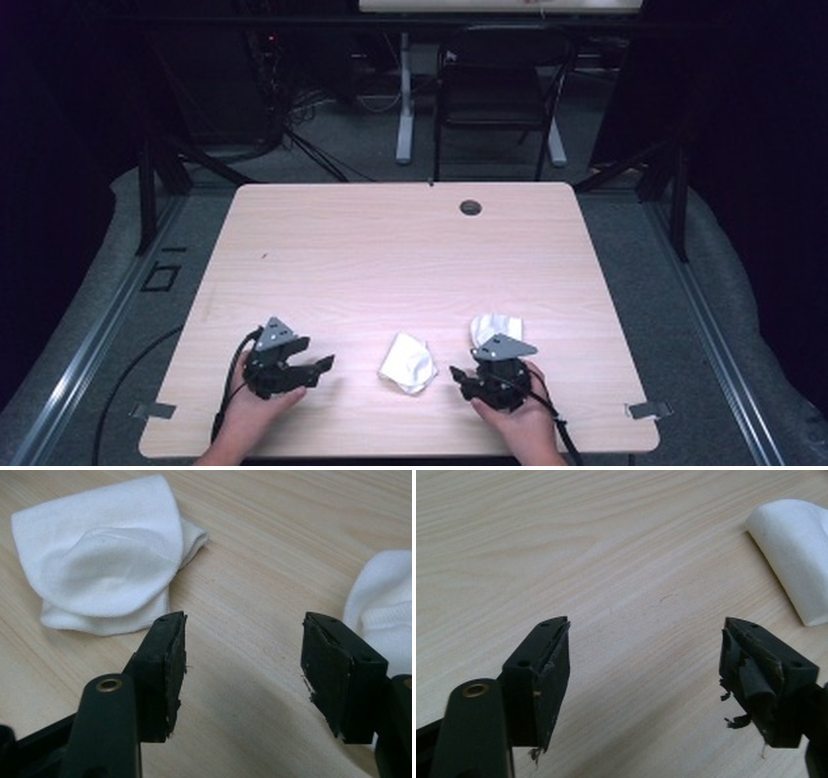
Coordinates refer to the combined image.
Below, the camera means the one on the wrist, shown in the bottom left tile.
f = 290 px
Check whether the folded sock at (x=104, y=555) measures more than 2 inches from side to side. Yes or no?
yes
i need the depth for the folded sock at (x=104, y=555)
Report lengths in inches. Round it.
5
